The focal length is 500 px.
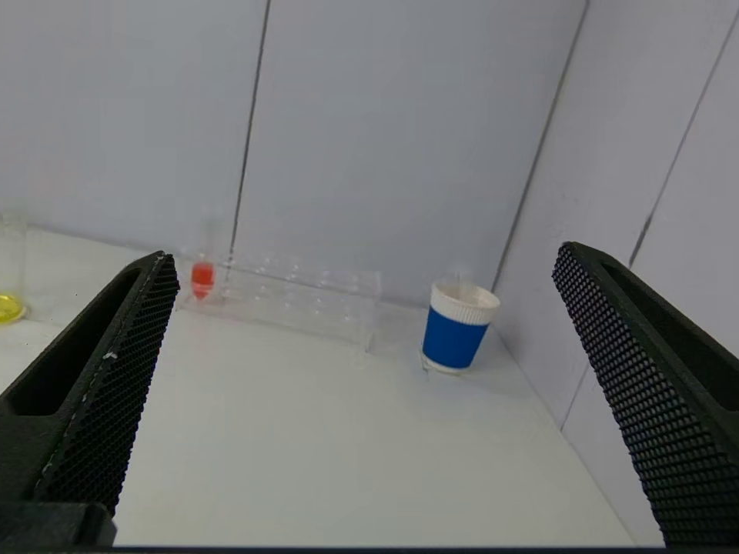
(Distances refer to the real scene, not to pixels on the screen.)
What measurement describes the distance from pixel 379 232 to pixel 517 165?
0.702 feet

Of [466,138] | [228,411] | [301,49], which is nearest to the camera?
[228,411]

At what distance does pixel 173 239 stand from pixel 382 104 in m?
0.36

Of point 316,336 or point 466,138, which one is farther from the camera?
point 466,138

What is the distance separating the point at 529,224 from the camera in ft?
2.32

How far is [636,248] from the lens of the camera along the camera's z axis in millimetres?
473

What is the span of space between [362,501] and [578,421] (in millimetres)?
251

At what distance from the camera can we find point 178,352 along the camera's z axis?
0.48 metres

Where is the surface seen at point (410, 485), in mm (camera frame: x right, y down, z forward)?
(31, 161, 388)

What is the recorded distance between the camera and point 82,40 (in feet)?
2.09

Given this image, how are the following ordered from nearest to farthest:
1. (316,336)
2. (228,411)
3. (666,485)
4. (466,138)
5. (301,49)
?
(666,485) < (228,411) < (316,336) < (301,49) < (466,138)

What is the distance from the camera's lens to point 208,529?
11.88 inches

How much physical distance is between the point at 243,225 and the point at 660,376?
2.259ft

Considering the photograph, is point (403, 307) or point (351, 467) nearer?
point (351, 467)

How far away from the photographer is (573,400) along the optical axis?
51.3cm

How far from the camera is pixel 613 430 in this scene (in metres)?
0.45

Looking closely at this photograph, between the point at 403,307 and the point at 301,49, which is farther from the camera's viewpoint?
the point at 403,307

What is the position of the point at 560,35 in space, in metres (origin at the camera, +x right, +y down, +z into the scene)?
(0.242, -0.310, 0.665)

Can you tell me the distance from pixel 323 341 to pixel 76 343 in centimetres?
49.6

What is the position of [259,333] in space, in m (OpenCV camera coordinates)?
(-0.126, 0.065, 0.564)

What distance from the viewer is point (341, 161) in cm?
70.6

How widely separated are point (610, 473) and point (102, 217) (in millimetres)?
709

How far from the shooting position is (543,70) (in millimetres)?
679
